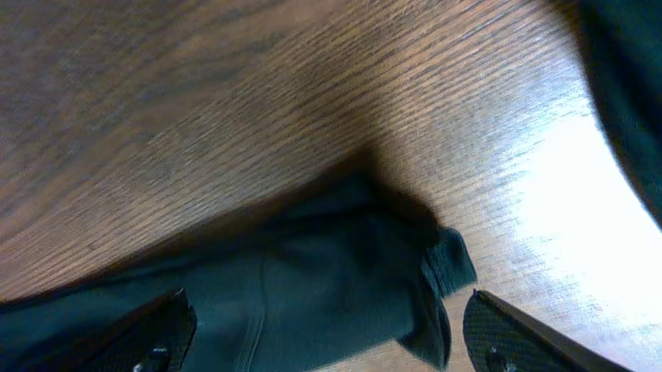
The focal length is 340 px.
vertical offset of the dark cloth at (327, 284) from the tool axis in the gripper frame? It's 0.8 inches down in the gripper's frame.
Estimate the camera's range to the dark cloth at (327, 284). I'd estimate 5.2 inches.
